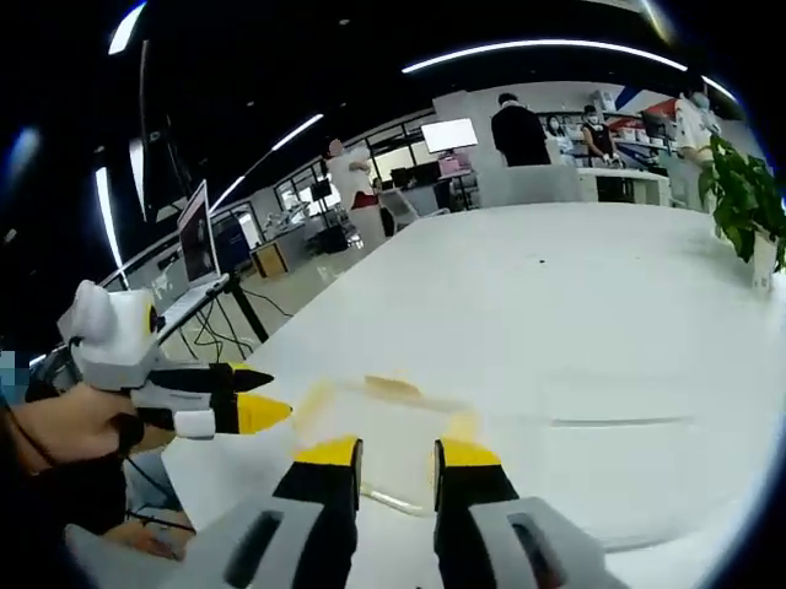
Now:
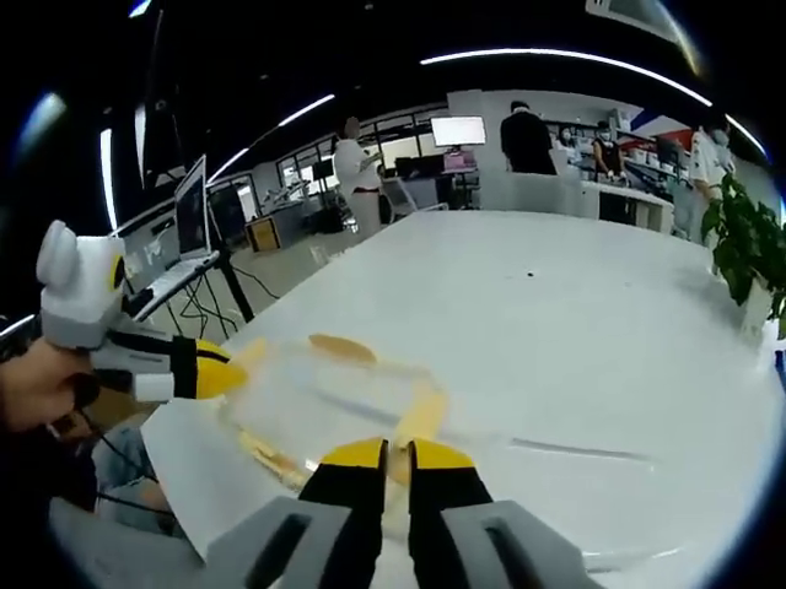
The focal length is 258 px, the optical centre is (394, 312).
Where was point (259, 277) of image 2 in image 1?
[271, 298]
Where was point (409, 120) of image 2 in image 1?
[399, 131]
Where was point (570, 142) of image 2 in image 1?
[559, 131]
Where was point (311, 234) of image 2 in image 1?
[316, 256]
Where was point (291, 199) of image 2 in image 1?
[293, 222]
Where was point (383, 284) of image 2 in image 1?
[397, 289]
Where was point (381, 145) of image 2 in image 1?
[375, 159]
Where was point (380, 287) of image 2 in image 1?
[394, 293]
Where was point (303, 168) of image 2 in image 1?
[301, 190]
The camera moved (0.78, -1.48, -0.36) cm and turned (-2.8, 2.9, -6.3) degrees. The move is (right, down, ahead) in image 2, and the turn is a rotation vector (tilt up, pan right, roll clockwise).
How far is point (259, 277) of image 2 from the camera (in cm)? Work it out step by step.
In image 1: (271, 298)
Lens distortion: too large to triangulate
Depth by eye ≈ 288.0 cm
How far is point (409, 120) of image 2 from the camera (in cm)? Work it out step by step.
In image 1: (399, 131)
Lens distortion: too large to triangulate
Depth by eye ≈ 367.0 cm
